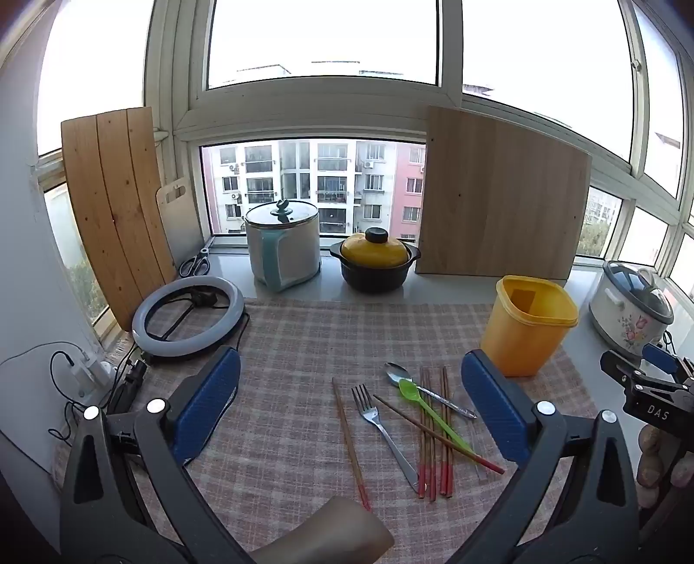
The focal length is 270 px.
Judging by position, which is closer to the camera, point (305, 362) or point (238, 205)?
point (305, 362)

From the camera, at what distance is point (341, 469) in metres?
0.262

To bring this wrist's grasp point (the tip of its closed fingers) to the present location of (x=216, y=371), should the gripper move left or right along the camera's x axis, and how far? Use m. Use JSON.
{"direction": "left", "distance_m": 0.048}

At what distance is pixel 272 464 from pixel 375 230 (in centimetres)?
47.6

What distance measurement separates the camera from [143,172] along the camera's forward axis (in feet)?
1.421

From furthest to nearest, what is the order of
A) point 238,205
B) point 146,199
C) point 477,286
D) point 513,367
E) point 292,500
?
point 238,205, point 477,286, point 146,199, point 513,367, point 292,500

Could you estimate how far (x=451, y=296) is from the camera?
0.578 m

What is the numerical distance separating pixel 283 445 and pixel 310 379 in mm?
117

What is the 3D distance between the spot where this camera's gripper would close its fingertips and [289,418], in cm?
26.5

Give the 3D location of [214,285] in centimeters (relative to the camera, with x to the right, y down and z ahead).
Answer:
(-29.5, 2.5, 53.9)

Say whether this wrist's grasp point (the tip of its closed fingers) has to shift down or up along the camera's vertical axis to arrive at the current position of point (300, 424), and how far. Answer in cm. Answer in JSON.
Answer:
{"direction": "down", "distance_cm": 16.8}

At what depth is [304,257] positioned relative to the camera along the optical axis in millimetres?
570

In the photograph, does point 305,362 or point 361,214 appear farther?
point 361,214

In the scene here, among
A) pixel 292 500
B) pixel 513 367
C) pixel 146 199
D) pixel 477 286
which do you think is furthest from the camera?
pixel 477 286

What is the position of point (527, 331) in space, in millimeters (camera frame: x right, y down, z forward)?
(254, 82, 311)

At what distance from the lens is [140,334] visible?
0.377 metres

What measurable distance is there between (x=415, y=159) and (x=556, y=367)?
600 millimetres

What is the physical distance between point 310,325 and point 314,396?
154mm

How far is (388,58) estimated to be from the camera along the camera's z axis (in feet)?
1.574

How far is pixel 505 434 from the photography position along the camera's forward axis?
66 mm

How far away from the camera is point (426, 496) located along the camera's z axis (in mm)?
224

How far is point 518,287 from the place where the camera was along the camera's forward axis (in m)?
0.395

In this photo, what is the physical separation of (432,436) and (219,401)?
31.5 cm

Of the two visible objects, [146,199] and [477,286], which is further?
[477,286]

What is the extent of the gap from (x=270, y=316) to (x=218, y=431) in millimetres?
250

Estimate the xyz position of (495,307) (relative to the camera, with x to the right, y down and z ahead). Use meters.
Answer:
(0.237, 0.054, 0.383)

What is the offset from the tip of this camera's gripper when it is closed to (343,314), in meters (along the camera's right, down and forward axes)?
(-0.009, 0.044, 0.387)
